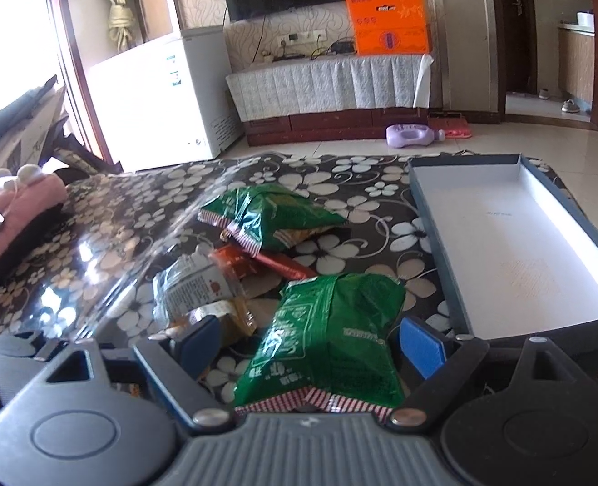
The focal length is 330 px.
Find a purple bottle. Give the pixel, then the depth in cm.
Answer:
[412, 134], 163.9 cm

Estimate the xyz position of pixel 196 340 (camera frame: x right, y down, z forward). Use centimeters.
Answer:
(-3.4, 3.2, 10.4)

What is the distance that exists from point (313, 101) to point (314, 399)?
6.159 feet

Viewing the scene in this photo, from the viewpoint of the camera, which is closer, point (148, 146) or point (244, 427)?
point (244, 427)

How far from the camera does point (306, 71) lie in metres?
1.716

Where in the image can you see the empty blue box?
[533, 250]

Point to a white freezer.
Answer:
[165,91]

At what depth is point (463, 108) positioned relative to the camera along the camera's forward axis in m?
1.905

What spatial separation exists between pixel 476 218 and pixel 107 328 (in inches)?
16.63

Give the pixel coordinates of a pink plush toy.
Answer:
[2, 204]

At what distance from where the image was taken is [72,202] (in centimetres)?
68.7

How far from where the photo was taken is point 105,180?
2.488ft

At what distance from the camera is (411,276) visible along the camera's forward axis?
29.9cm

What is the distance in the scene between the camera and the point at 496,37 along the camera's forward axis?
5.029 feet

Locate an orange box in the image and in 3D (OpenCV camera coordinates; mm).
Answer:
(387, 20), at (448, -1141, 1414)

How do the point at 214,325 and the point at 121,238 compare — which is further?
the point at 121,238

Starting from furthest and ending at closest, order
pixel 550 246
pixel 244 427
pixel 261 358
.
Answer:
pixel 550 246 → pixel 261 358 → pixel 244 427

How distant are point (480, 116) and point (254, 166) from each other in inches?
76.26

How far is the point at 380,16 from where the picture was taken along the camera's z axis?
1412mm

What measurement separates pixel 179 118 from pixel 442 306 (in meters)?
1.980

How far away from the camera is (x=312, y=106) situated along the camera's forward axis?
184.1 centimetres

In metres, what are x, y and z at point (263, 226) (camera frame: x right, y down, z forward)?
(-0.032, -0.015, 0.305)
